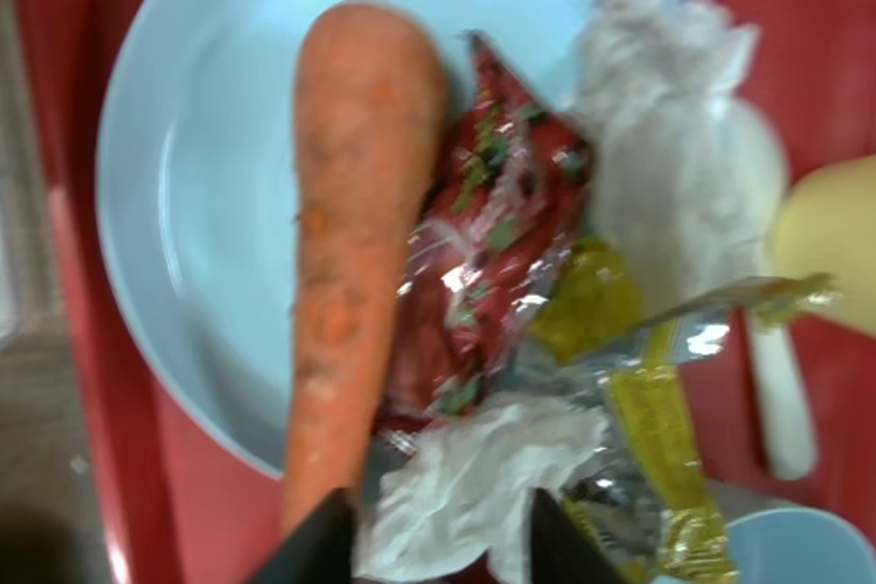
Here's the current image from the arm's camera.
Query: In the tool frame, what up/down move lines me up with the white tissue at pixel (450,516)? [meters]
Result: 0.042 meters down
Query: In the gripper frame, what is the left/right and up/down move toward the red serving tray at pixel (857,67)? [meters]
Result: 0.158 meters right, then 0.064 meters up
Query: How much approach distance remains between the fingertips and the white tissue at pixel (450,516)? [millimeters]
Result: Roughly 41 millimeters
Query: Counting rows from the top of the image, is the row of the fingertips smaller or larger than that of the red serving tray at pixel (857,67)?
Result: Larger
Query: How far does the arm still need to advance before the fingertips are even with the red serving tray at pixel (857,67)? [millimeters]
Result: Roughly 164 millimeters
